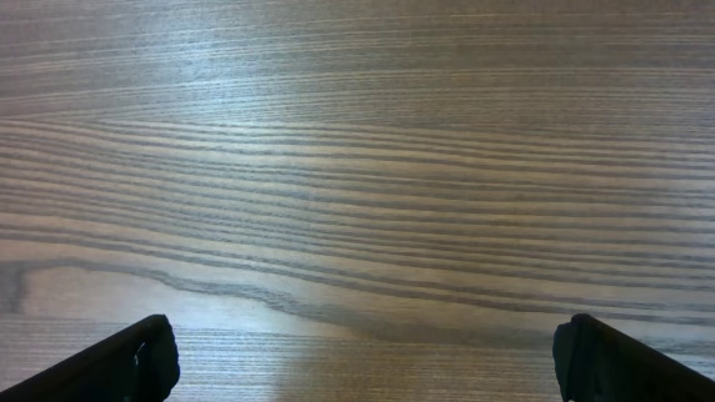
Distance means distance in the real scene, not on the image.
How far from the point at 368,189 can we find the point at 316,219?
0.137 feet

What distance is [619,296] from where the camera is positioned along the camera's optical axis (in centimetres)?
26.2

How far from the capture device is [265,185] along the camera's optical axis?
0.288 meters

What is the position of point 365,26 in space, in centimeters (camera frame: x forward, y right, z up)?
(26.7, 0.5, 11.6)

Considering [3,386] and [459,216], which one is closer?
[459,216]

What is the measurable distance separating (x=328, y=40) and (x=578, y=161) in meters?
0.183

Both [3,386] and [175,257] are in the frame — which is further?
[3,386]

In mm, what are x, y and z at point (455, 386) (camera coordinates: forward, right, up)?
(284, 69, -130)

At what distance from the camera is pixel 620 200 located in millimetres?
255

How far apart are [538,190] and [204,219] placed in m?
0.232

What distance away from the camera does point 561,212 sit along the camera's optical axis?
0.262 meters

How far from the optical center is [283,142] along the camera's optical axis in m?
0.283

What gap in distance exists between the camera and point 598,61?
24.9 cm

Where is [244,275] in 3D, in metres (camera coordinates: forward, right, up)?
(0.297, -0.081, -0.053)

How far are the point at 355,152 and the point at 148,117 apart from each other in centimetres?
15.3

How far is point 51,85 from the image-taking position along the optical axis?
30.2cm

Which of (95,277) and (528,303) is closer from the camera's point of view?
(528,303)

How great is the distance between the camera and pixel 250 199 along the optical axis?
0.952ft

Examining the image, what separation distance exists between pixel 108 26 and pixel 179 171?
4.53 inches

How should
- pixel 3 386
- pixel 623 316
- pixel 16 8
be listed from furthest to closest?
pixel 3 386 → pixel 16 8 → pixel 623 316

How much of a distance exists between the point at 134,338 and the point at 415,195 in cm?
21.1

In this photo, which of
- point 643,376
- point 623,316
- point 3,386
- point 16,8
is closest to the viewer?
point 643,376

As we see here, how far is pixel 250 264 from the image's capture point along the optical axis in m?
0.295
